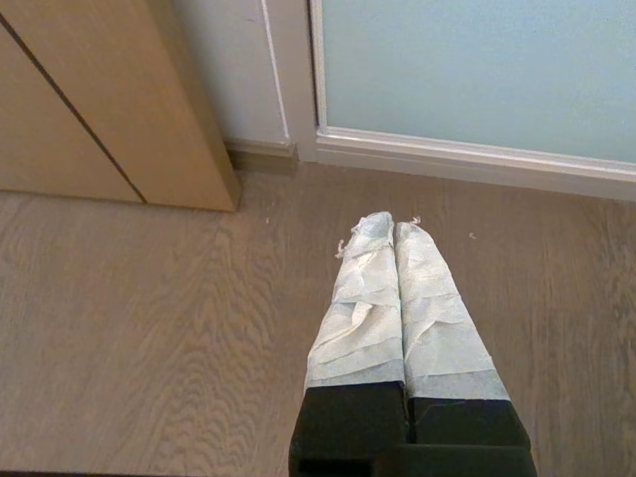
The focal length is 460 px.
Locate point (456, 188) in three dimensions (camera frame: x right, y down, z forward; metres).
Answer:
(0.252, -0.091, 0.825)

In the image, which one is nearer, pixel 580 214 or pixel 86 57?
pixel 86 57

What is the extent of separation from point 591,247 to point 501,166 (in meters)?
0.212

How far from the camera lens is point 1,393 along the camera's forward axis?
703mm

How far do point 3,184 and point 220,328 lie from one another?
454mm

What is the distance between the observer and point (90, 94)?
22.14 inches

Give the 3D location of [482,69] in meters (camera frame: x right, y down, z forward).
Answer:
(0.226, -0.233, 0.622)

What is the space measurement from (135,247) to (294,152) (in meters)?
0.314

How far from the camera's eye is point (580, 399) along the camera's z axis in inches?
26.09

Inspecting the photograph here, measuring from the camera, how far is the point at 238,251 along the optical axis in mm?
784

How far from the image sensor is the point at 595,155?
0.746 m

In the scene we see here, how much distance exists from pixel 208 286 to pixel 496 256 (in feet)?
1.594

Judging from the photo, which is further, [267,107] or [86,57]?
[267,107]

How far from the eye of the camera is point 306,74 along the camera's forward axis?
2.176 feet

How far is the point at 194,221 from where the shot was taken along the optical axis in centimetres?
81.0

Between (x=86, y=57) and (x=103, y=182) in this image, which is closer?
(x=86, y=57)

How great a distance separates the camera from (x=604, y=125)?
2.214 feet
